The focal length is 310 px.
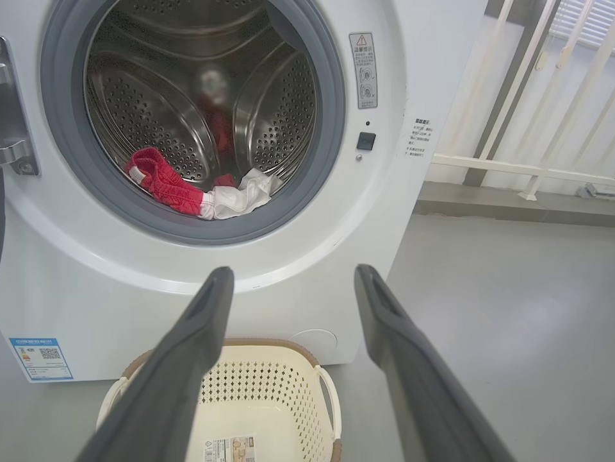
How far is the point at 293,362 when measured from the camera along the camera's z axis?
508 mm

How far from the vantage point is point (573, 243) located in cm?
144.6

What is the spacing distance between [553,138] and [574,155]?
0.701 ft

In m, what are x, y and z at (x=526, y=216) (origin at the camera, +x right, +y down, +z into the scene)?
(1.096, -0.070, 1.599)

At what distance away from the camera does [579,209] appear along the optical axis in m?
1.683

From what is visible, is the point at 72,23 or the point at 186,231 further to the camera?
the point at 186,231

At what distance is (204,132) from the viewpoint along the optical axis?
2.262 ft

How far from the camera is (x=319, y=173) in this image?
42.1cm

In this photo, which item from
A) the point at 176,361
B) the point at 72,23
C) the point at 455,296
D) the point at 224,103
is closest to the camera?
the point at 176,361

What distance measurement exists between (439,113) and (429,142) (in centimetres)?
3.5

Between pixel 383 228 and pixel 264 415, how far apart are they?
1.250ft

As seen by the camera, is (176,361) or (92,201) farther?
(92,201)

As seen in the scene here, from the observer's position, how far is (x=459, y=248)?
122.8 centimetres

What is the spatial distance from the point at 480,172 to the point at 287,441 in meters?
1.736

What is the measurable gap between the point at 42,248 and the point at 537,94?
195.0 centimetres

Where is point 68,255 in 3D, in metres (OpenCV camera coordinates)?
(-0.305, 0.030, 0.379)

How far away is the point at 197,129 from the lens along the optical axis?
68.5 cm

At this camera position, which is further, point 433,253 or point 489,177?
point 489,177

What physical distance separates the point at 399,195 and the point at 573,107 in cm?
166.0

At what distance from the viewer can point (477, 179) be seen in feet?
5.855

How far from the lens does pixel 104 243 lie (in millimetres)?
401

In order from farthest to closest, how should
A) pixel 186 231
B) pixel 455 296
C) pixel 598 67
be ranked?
1. pixel 598 67
2. pixel 455 296
3. pixel 186 231

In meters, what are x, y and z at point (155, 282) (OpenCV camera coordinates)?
(-0.220, 0.074, 0.439)
